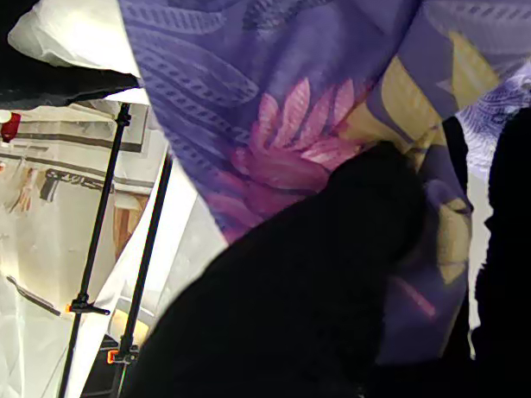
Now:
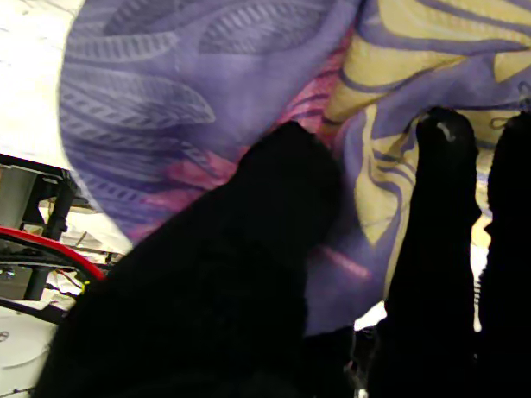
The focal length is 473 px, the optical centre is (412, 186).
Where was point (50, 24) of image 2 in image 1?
out of view
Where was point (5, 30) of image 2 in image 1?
out of view
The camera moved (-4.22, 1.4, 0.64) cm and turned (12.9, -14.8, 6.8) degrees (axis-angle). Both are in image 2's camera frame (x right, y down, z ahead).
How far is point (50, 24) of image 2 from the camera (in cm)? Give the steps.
In image 1: out of view, so can't triangulate
Estimated depth ~ 36.3 cm
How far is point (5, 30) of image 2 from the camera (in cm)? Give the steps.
In image 1: out of view, so can't triangulate
Estimated depth ~ 38.1 cm
